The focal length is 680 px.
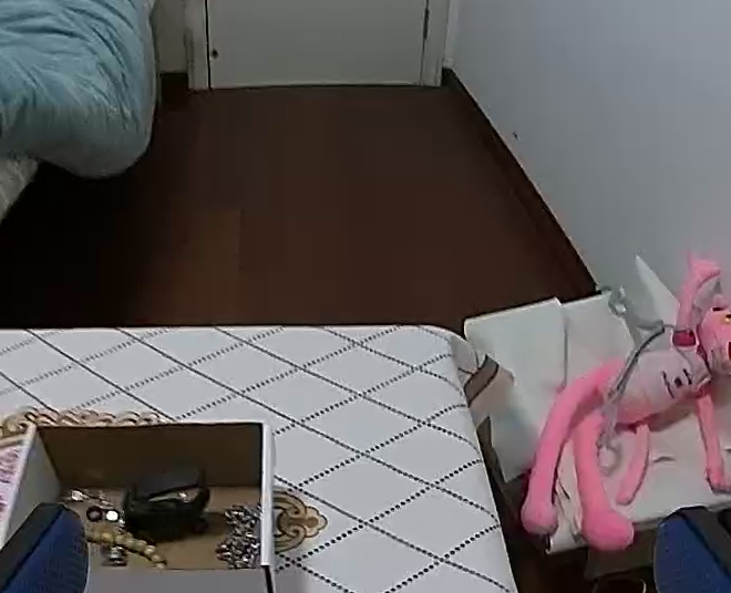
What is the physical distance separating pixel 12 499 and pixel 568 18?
141.9 centimetres

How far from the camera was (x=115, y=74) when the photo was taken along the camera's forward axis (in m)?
1.351

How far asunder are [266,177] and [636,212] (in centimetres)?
104.5

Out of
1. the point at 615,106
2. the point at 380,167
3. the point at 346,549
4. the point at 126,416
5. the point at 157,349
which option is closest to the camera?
the point at 346,549

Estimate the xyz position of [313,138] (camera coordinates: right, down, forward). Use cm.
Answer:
(-16.0, -49.1, 208.6)

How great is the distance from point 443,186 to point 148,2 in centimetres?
102.0

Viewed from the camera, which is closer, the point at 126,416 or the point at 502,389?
the point at 126,416

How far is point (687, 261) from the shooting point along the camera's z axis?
1013 millimetres

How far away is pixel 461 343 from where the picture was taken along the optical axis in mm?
689

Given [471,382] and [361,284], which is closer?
[471,382]

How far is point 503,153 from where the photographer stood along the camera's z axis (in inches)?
75.96

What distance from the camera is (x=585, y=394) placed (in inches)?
36.43

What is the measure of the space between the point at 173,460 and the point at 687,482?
26.78 inches

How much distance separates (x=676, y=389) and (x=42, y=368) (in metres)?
0.792

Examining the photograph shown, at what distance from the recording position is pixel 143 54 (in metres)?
1.529

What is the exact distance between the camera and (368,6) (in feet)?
7.535

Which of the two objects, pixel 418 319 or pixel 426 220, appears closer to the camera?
pixel 418 319

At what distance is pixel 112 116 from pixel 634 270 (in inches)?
38.90

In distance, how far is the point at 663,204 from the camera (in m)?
1.076

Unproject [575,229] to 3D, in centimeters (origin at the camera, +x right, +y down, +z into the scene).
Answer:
(46.9, -15.1, 147.6)

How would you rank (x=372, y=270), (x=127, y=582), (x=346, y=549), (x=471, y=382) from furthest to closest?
(x=372, y=270) → (x=471, y=382) → (x=346, y=549) → (x=127, y=582)

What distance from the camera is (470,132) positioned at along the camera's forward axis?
2.173 metres

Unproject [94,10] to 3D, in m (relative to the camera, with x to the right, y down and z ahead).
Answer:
(-0.629, -0.670, 1.406)
